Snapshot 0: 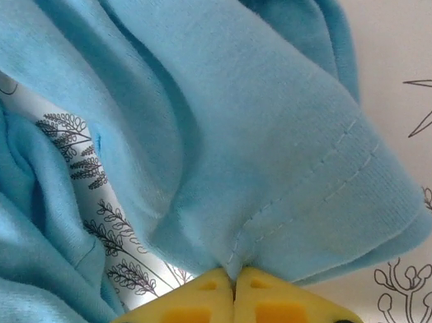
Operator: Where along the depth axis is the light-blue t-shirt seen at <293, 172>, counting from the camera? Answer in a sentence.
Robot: The camera is separated from the light-blue t-shirt seen at <293, 172> by 76 millimeters.
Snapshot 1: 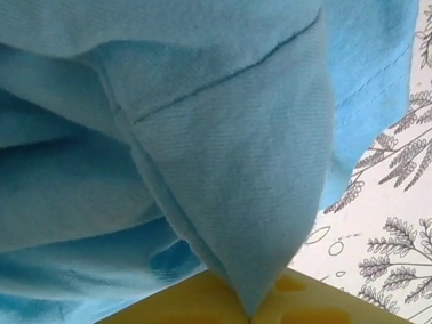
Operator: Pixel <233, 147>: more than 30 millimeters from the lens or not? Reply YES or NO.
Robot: YES.
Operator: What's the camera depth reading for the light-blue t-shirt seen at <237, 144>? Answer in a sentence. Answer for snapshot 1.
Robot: The picture puts the light-blue t-shirt seen at <237, 144> at a depth of 74 millimeters.
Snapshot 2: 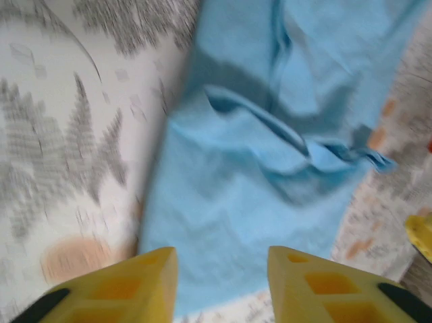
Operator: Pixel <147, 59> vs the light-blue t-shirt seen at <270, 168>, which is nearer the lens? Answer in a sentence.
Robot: Checking pixel <147, 59> against the light-blue t-shirt seen at <270, 168>, the one with less depth is pixel <147, 59>.
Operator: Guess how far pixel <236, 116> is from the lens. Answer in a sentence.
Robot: Pixel <236, 116> appears at a camera distance of 163 millimeters.
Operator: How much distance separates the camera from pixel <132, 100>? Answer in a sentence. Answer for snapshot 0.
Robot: The distance from the camera to pixel <132, 100> is 82 millimeters.
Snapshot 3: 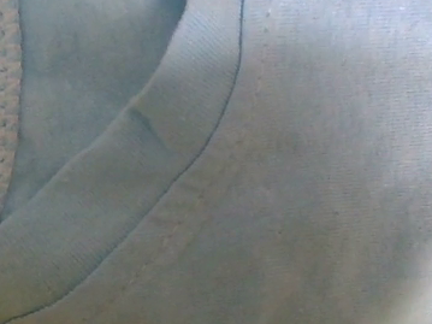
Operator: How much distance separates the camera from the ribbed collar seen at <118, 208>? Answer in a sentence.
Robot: The camera sees the ribbed collar seen at <118, 208> at a depth of 88 millimeters.
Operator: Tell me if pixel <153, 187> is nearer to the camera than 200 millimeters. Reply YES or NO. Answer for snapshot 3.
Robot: YES.
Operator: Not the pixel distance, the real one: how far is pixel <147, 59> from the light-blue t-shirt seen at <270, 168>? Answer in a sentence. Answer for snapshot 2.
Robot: The distance separating pixel <147, 59> and the light-blue t-shirt seen at <270, 168> is roughly 124 millimeters.
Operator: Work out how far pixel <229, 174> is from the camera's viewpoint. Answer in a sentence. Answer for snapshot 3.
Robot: Relative to the camera, pixel <229, 174> sits at a depth of 90 millimeters.
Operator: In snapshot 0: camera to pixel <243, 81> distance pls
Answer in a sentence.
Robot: The estimated depth of pixel <243, 81> from the camera is 72 millimeters.
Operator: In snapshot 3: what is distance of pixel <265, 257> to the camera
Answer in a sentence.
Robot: Relative to the camera, pixel <265, 257> sits at a depth of 93 millimeters.
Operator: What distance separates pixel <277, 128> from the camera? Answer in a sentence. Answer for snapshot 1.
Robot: From the lens, pixel <277, 128> is about 75 millimeters away.
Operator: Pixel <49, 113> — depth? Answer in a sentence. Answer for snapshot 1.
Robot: Pixel <49, 113> has a depth from the camera of 94 millimeters.
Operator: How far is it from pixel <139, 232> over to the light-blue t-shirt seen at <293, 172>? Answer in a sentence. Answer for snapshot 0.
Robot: The distance from pixel <139, 232> to the light-blue t-shirt seen at <293, 172> is 47 millimeters.
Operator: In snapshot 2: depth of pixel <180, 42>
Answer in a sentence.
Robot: The estimated depth of pixel <180, 42> from the camera is 153 millimeters.
